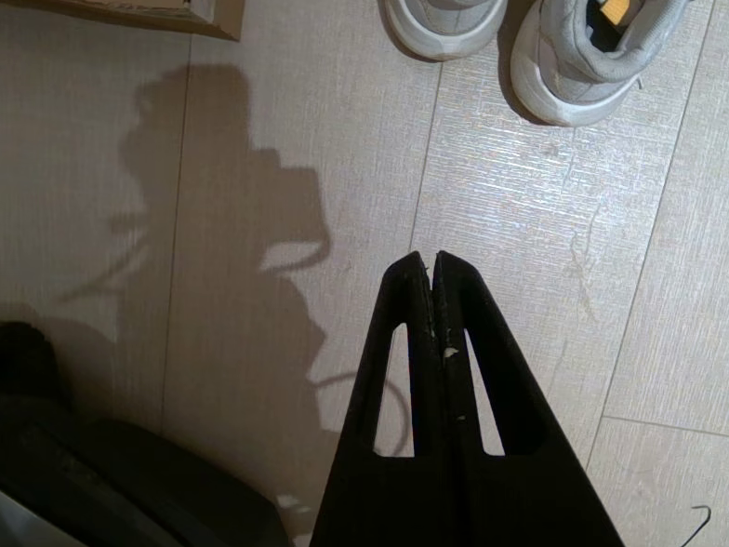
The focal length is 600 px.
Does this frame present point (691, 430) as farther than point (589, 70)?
Yes

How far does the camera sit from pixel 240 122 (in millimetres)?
499

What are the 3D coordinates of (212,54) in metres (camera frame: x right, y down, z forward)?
(-0.122, -0.175, 0.489)

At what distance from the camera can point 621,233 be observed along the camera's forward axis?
0.50 m

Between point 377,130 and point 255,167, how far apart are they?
107mm

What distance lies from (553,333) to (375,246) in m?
0.18

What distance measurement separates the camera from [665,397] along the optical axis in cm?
53.1

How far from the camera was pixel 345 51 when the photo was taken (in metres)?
0.48

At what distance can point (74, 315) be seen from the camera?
1.784 ft

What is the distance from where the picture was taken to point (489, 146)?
49.0 cm

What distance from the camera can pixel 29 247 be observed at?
20.94 inches

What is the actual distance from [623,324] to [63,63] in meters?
0.52

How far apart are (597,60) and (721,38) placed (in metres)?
0.17

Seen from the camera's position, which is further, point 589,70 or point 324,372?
point 324,372

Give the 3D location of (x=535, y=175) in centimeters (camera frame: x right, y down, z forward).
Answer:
(14.1, -8.1, 49.3)

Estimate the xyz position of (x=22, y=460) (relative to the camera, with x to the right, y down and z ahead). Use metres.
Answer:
(-0.188, 0.103, 0.330)

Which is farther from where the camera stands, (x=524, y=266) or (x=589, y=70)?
(x=524, y=266)

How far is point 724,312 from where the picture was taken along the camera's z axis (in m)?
0.51

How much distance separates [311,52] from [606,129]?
0.24 metres

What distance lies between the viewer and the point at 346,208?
509 millimetres

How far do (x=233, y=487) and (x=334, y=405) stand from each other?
117 millimetres
